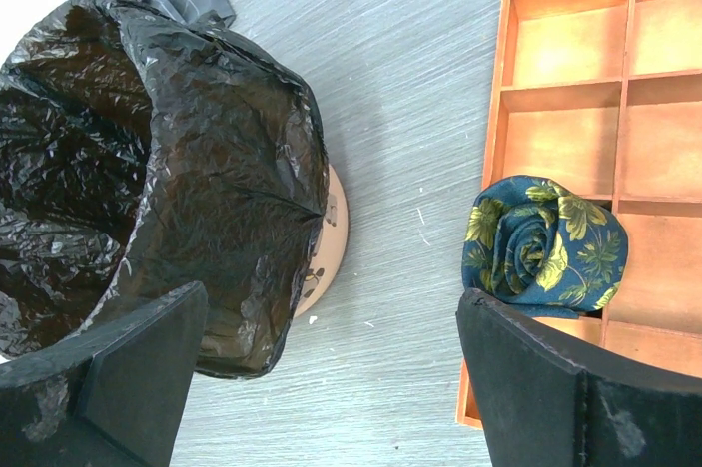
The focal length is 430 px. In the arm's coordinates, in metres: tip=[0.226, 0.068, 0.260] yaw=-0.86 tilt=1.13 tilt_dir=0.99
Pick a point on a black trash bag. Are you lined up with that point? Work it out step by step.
Black trash bag: at (118, 169)
Spot straight below the gripper: (483, 311)
Error right in the picture ≈ -0.318 m
Error up in the picture ≈ 0.143 m
Picture right, in the arm's axes = (cos(yaw), sin(yaw)) = (cos(-0.86), sin(-0.86)) = (0.652, -0.758)
Picture up, in the arm's axes = (-sin(yaw), cos(yaw)) = (0.758, 0.652)
Move = error right × picture right + error up × picture up = -0.318 × (0.652, -0.758) + 0.143 × (0.758, 0.652) = (-0.099, 0.334) m
Target = tip + move = (0.226, 0.068) + (-0.099, 0.334) = (0.127, 0.402) m
Distance to move = √((-0.099)² + 0.334²) = 0.348 m
Lined up (within 0.02 m)? 0.348 ≥ 0.02, so no
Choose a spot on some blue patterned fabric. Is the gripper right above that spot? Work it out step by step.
Blue patterned fabric: at (547, 240)
Spot straight below the gripper: (483, 311)
Error right in the picture ≈ 0.059 m
Error up in the picture ≈ 0.043 m
Picture right, in the arm's axes = (cos(yaw), sin(yaw)) = (cos(-0.86), sin(-0.86)) = (0.652, -0.758)
Picture up, in the arm's axes = (-sin(yaw), cos(yaw)) = (0.758, 0.652)
Move = error right × picture right + error up × picture up = 0.059 × (0.652, -0.758) + 0.043 × (0.758, 0.652) = (0.071, -0.017) m
Target = tip + move = (0.226, 0.068) + (0.071, -0.017) = (0.297, 0.051) m
Distance to move = √(0.071² + (-0.017)²) = 0.073 m
Lined up (within 0.02 m)? 0.073 ≥ 0.02, so no
